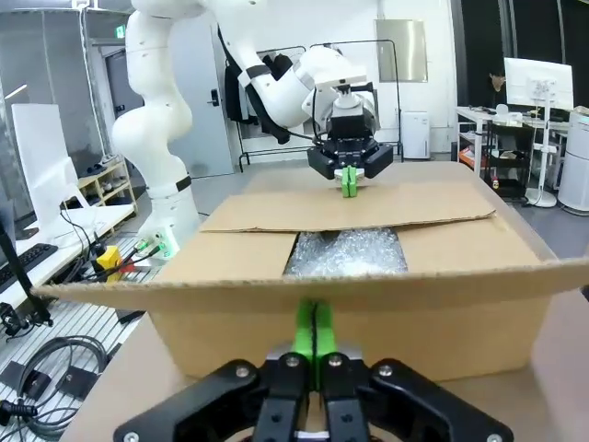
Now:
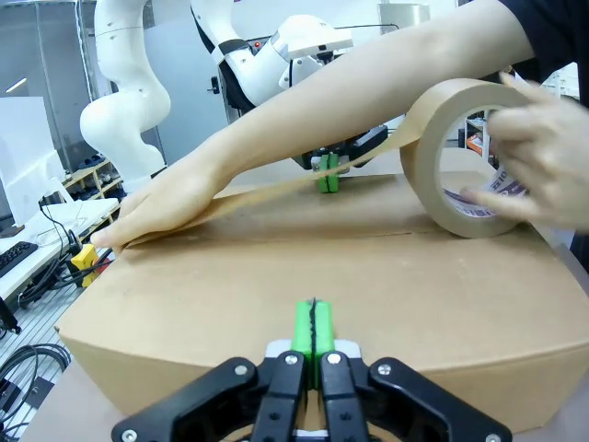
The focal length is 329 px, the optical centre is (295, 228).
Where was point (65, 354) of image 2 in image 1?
[98, 344]
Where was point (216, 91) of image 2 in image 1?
[216, 104]
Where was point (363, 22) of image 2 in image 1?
[360, 37]
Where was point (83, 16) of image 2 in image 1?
[87, 25]
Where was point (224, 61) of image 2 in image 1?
[250, 84]
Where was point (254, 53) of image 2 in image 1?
[276, 78]
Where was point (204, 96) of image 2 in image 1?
[205, 108]
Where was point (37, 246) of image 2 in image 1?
[57, 247]
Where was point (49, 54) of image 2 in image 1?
[53, 62]
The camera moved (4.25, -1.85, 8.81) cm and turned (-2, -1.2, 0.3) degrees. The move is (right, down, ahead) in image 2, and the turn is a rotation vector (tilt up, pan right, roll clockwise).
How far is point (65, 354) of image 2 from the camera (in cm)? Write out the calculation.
Same point in image 1: (98, 344)
Lens distortion: too large to triangulate
Depth by eye ~ 45.0 cm
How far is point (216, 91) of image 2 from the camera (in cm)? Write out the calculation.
Same point in image 1: (216, 104)
Lens distortion: too large to triangulate
Depth by eye ~ 349.4 cm
